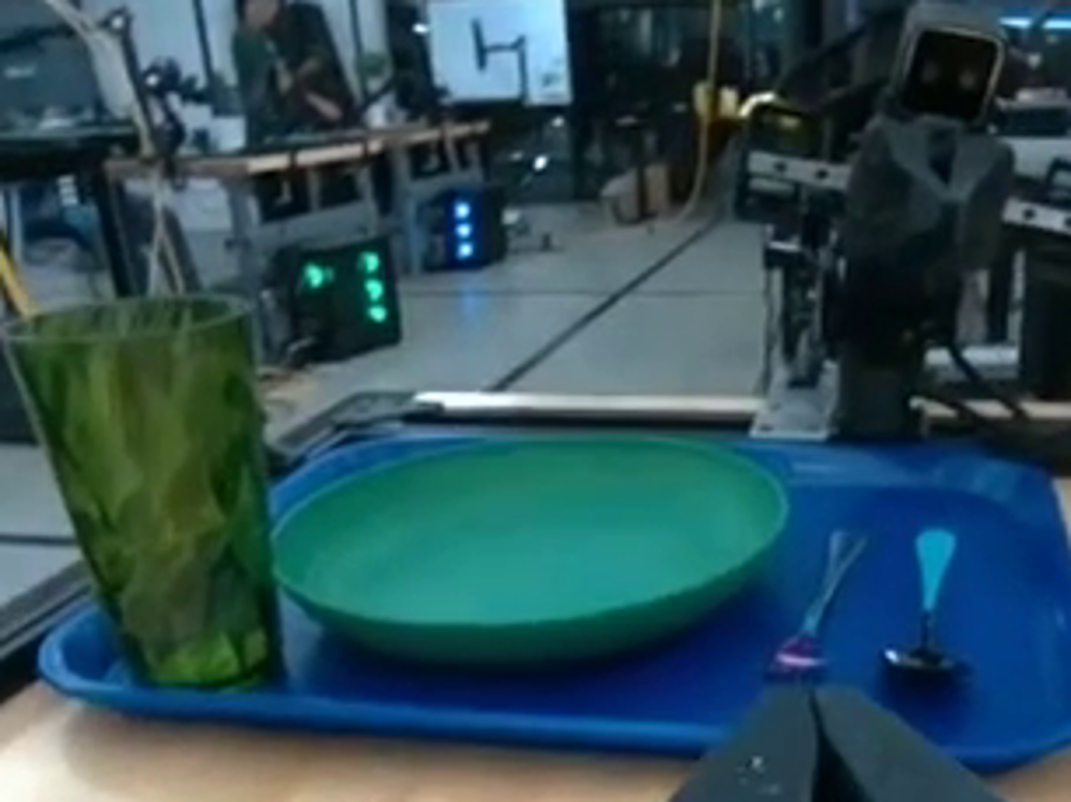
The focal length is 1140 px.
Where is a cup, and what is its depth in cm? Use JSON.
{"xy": [134, 369], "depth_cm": 41.4}
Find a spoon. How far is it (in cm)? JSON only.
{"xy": [922, 663], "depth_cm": 47.1}
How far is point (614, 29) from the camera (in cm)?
539.8
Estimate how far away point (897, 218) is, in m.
0.519
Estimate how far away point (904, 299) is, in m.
0.693
